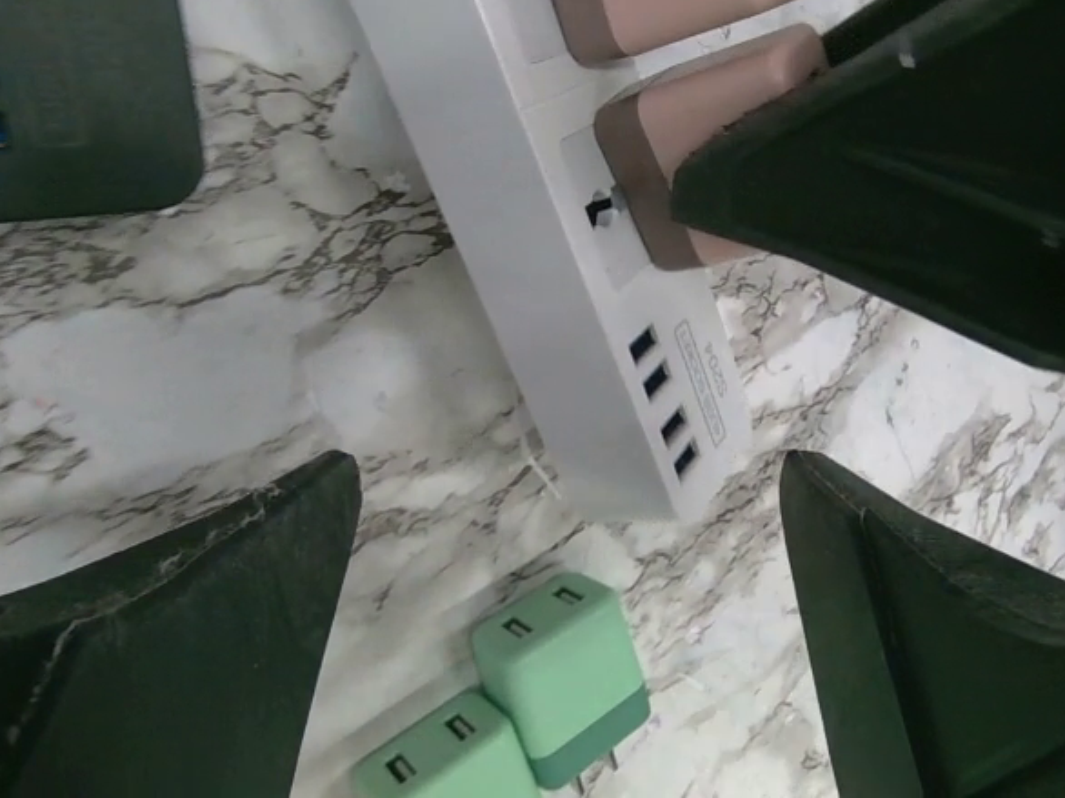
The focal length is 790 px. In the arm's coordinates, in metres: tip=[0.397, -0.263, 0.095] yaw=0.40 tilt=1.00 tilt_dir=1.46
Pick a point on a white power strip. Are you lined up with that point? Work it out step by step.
White power strip: at (611, 335)
Spot straight below the gripper: (407, 431)
Error right in the image ≈ 0.019 m
Error up in the image ≈ 0.026 m
Image right, in the arm's axes = (cos(yaw), sin(yaw)) = (cos(0.40), sin(0.40)) = (0.921, 0.389)
Image up, in the arm's axes = (-sin(yaw), cos(yaw)) = (-0.389, 0.921)
Move = error right · image right + error up · image up = 0.019 · (0.921, 0.389) + 0.026 · (-0.389, 0.921) = (0.007, 0.031) m
New position = tip + move = (0.397, -0.263) + (0.007, 0.031) = (0.404, -0.232) m
Length of the move = √(0.007² + 0.031²) = 0.032 m
Lined up (within 0.02 m)? 0.032 ≥ 0.02, so no
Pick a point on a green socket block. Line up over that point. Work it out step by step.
Green socket block: at (557, 662)
Spot straight below the gripper: (407, 431)
Error right in the image ≈ 0.032 m
Error up in the image ≈ -0.063 m
Image right, in the arm's axes = (cos(yaw), sin(yaw)) = (cos(0.40), sin(0.40)) = (0.921, 0.389)
Image up, in the arm's axes = (-sin(yaw), cos(yaw)) = (-0.389, 0.921)
Move = error right · image right + error up · image up = 0.032 · (0.921, 0.389) + (-0.063) · (-0.389, 0.921) = (0.054, -0.046) m
New position = tip + move = (0.397, -0.263) + (0.054, -0.046) = (0.451, -0.309) m
Length of the move = √(0.054² + (-0.046)²) = 0.071 m
Already lined up (within 0.02 m)? 0.071 ≥ 0.02, so no
